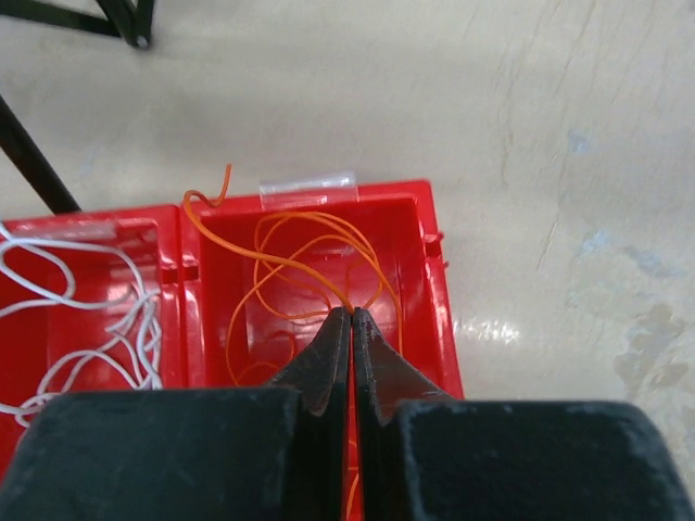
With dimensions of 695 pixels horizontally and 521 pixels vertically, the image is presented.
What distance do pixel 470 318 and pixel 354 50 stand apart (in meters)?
0.203

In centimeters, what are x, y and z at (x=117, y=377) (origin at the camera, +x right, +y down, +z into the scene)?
(-14.4, 6.6, 25.6)

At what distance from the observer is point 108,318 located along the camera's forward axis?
0.261 metres

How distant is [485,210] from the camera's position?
0.286m

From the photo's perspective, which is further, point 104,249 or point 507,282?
point 507,282

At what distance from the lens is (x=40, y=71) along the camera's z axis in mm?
291

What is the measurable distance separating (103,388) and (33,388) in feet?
0.117

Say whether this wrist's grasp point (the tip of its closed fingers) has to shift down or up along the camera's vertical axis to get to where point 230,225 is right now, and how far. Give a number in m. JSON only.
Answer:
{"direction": "up", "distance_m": 0.038}

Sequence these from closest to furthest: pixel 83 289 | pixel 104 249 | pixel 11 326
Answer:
pixel 104 249
pixel 11 326
pixel 83 289

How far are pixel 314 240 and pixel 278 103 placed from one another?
0.113 meters

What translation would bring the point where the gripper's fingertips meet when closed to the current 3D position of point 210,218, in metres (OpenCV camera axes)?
(-0.066, -0.040, 0.048)

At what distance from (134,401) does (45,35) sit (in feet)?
1.217

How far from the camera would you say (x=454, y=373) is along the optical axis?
0.191 m

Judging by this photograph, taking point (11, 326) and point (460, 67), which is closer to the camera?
point (11, 326)

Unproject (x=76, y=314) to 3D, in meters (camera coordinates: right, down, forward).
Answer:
(-0.173, 0.029, 0.261)

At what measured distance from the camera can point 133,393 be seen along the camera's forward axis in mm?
34

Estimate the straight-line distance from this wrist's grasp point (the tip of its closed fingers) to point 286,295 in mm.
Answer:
127

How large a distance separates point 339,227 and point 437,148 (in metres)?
0.113

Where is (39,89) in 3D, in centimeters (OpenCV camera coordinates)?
(-21.6, -12.1, 28.8)

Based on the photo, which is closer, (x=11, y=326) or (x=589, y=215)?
(x=11, y=326)

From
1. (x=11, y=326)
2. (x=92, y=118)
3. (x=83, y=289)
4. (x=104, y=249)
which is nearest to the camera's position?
(x=104, y=249)

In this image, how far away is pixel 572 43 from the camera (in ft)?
1.013

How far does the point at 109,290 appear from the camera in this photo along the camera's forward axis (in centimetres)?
26.4

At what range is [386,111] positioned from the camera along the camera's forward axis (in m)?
0.295

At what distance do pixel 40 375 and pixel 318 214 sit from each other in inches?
7.68

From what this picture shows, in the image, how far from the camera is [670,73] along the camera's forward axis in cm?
30.7

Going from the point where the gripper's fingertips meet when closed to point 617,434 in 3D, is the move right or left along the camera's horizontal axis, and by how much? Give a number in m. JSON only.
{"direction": "right", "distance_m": 0.021}
